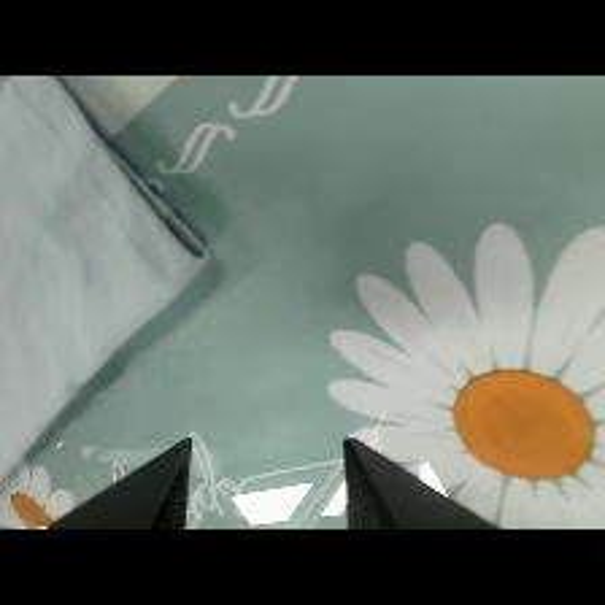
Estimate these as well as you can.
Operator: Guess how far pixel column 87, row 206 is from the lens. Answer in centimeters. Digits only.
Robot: 24.2
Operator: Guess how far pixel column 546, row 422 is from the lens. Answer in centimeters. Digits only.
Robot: 18.8
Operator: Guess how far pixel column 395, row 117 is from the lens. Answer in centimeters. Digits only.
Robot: 16.7
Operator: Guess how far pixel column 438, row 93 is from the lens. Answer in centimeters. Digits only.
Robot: 15.9
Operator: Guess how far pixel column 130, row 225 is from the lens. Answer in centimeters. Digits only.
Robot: 23.5
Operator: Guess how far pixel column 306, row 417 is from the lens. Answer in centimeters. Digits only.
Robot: 24.1
